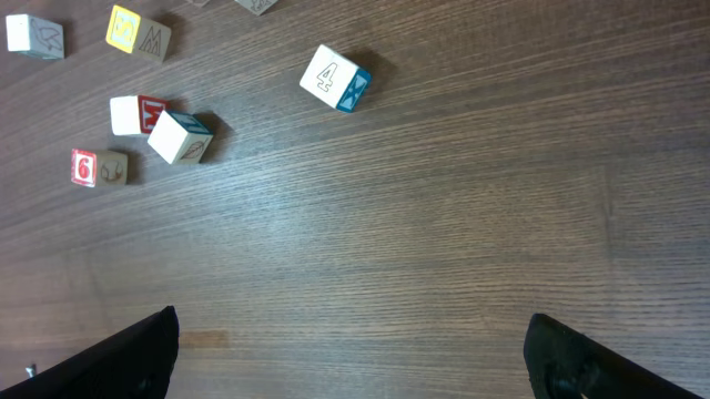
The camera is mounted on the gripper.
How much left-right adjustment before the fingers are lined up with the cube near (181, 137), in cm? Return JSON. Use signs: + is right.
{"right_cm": -12.9}
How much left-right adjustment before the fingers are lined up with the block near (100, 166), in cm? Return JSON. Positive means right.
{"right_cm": -21.7}
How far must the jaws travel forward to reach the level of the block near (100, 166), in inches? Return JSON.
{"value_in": 8.5}
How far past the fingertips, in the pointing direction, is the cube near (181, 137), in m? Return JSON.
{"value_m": 0.191}
